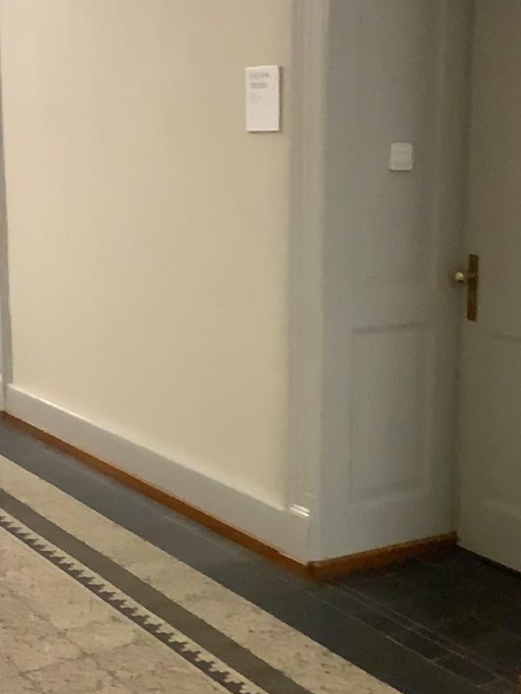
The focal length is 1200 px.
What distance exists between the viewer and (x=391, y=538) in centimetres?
427

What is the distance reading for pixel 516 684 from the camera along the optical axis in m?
3.29

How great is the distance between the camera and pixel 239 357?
14.5ft

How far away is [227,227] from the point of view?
4410mm

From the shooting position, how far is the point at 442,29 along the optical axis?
4.06 meters

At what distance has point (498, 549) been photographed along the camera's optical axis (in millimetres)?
4246

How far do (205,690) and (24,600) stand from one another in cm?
88

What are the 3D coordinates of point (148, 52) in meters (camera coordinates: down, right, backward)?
(-1.17, -0.44, -4.79)

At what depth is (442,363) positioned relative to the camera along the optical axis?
168 inches

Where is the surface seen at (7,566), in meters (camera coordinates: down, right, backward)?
(0.77, -0.88, -4.20)

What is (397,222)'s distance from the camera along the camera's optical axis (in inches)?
161

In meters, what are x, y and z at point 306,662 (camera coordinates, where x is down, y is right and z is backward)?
(0.91, 0.13, -3.45)

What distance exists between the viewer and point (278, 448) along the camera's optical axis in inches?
164
